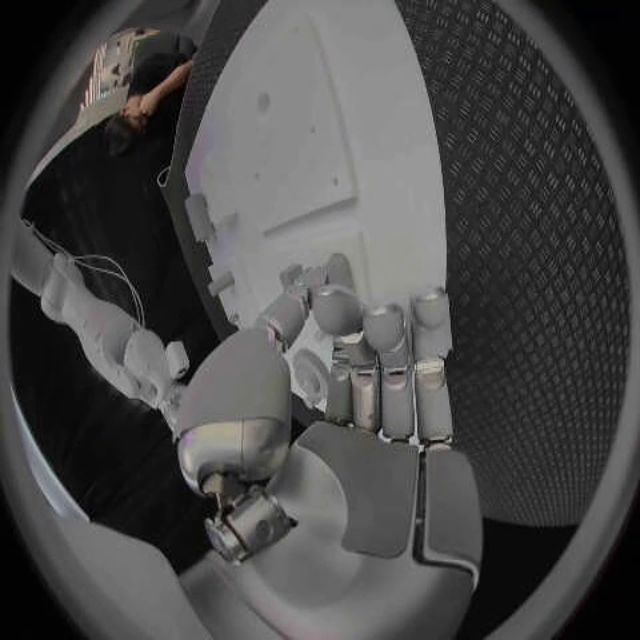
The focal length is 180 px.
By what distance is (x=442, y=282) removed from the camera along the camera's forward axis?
0.095m

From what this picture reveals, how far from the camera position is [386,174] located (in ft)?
0.285

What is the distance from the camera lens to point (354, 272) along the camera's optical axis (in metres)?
0.121

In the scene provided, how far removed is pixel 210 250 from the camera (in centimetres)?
29.5

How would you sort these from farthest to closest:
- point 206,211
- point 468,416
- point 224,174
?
point 206,211 → point 224,174 → point 468,416

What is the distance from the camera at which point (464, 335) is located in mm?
99

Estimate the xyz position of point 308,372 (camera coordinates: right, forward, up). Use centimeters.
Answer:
(-1.8, 21.5, -5.0)

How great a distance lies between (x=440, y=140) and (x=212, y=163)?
8.56 inches

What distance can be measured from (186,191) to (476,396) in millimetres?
529

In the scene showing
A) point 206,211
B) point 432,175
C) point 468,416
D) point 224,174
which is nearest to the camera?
point 432,175

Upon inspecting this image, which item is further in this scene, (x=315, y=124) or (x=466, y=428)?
(x=466, y=428)

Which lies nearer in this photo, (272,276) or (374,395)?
(374,395)

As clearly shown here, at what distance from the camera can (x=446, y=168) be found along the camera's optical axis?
70 millimetres

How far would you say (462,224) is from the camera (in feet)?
0.251

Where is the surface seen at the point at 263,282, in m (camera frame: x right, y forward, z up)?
(-0.072, 0.209, 0.038)

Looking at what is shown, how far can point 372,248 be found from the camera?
0.113 meters

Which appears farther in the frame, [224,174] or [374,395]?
[224,174]

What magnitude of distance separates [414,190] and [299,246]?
3.61 inches

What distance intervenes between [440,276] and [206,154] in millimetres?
298

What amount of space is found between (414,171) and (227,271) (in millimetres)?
256

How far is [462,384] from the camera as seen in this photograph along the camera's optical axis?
113 millimetres

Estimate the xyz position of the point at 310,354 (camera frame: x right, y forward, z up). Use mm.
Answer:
(-16, 213, -31)
